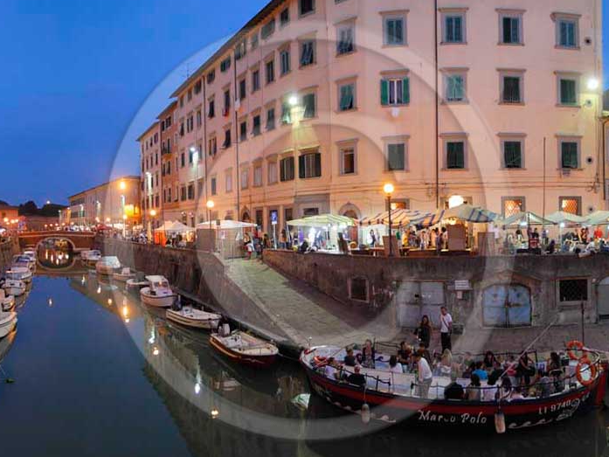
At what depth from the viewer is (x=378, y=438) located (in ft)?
51.1

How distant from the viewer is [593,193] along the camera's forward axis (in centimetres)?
3124

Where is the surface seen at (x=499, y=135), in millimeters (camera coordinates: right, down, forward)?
(11489, -5517, 30222)

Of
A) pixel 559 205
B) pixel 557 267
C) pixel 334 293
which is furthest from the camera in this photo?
pixel 559 205

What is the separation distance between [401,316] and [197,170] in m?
35.1

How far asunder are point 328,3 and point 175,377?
2477 centimetres

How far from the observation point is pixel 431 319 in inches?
878

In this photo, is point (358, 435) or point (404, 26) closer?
point (358, 435)

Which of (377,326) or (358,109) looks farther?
(358,109)

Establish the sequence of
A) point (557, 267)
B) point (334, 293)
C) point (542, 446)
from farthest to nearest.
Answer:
point (334, 293) → point (557, 267) → point (542, 446)

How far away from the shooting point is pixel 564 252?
24.0 metres

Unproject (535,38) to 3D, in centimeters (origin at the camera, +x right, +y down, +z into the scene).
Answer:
(1369, -1131, 3043)

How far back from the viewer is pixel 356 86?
31836 mm

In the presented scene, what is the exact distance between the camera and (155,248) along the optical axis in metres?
51.2

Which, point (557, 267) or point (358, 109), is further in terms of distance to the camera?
point (358, 109)

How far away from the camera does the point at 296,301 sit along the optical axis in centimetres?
2623

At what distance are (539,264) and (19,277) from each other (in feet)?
156

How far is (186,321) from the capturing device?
3024cm

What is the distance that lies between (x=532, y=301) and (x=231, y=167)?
28.9 meters

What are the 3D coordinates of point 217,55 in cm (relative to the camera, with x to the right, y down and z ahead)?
(-792, -1582, 4636)

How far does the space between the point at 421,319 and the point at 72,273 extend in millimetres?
57141

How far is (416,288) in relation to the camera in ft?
73.6

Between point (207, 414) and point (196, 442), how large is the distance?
2.18m
